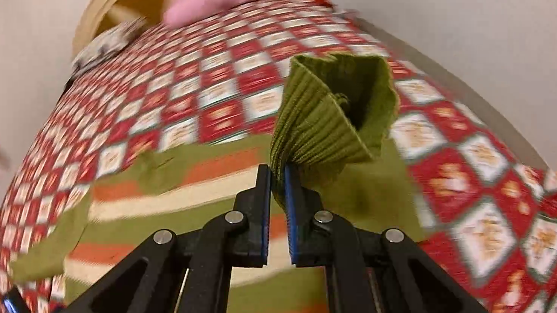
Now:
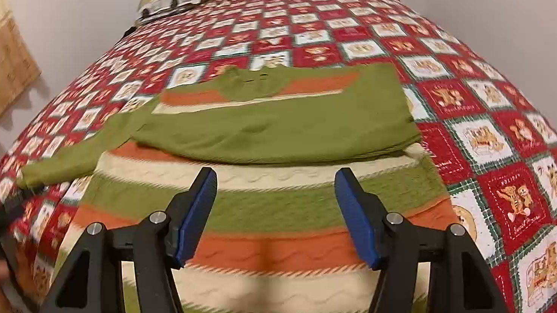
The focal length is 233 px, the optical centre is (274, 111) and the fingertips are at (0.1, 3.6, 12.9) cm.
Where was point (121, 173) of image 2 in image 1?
[83, 276]
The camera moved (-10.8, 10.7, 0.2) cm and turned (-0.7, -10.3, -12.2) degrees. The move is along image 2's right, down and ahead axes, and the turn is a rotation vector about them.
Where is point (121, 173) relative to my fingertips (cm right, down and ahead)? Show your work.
In image 1: (83, 276)
Lens distortion: too large to triangulate
Depth ≈ 24.9 cm
Right of the camera ≈ -20.0 cm
Down from the camera ≈ 8.2 cm
Offset = (right, down, depth) − fingertips = (-20.0, 8.2, 24.9) − (0.1, 3.6, 12.9) = (-20.1, 4.6, 12.0) cm
Is that point where the fingertips would close? no
